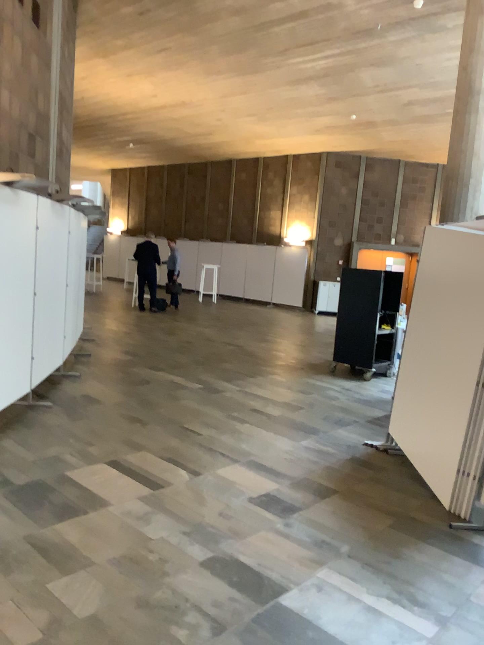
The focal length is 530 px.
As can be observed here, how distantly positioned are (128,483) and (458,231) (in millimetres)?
2851

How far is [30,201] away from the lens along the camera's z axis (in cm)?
465

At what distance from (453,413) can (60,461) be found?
2690mm

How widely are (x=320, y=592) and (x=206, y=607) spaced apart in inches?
21.8

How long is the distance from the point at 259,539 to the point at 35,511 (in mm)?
1281

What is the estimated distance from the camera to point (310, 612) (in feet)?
7.86

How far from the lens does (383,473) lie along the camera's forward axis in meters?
4.03

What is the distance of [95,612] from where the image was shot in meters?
2.27

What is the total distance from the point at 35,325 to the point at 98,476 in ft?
6.52

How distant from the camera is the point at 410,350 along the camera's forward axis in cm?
425

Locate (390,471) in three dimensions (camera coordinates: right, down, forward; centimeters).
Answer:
(113, 115, 409)

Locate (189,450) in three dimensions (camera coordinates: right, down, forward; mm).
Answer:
(-421, 1016, 4164)

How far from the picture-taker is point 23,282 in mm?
4555

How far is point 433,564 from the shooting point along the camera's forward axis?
2.83 meters

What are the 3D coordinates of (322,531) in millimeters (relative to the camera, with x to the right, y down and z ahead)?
(458, 1216, 3078)

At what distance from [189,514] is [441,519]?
1.58m

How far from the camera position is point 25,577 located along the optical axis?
245 cm

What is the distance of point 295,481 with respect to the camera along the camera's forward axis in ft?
12.3
